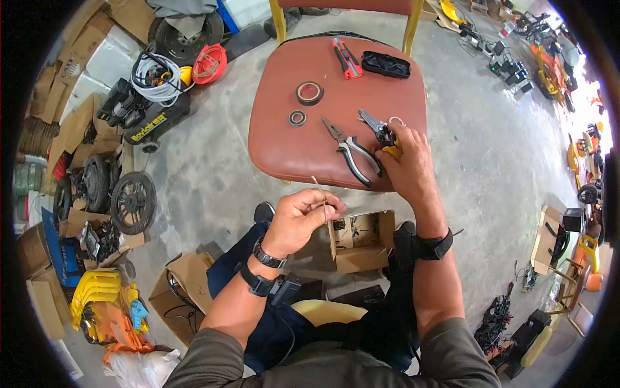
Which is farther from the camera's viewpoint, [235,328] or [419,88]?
[419,88]

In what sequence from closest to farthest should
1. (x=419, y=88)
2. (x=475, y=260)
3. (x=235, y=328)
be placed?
(x=235, y=328) → (x=419, y=88) → (x=475, y=260)

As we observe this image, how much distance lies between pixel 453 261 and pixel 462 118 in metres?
0.89

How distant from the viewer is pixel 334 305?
56.0cm

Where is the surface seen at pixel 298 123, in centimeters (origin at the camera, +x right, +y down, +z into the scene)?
(-3.2, -14.3, 36.9)

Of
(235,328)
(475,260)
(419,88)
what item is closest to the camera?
(235,328)

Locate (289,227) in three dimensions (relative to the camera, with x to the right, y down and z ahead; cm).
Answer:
(-3.7, 4.3, 28.2)

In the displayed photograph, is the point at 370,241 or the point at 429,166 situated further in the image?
the point at 370,241

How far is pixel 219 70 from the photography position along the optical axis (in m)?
0.82

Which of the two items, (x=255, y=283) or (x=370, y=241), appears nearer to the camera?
(x=255, y=283)

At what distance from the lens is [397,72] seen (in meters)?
0.35

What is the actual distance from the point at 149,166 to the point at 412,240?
4.625 feet

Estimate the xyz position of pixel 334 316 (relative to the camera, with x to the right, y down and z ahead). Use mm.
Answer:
(60, 361, 523)

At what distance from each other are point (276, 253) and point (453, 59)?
1.32m

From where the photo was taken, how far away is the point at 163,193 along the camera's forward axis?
90.5 cm

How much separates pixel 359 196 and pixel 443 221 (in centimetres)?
54.8

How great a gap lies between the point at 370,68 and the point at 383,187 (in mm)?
262

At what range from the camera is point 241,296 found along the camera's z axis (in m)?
0.29

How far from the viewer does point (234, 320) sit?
0.27 m

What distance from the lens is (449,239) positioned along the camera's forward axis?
262 mm

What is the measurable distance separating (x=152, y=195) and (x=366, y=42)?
1296 mm

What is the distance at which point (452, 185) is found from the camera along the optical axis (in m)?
0.76

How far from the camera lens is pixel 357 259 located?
26.61 inches
